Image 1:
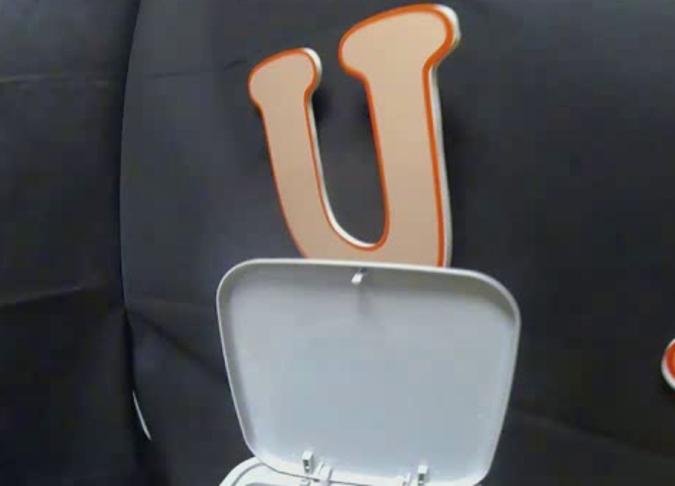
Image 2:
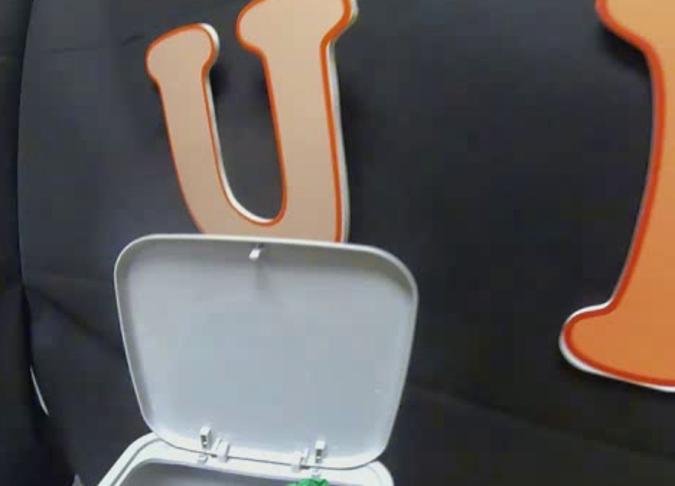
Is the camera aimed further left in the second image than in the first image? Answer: no
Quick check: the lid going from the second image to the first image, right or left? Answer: right
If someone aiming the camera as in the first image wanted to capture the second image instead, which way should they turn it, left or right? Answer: right
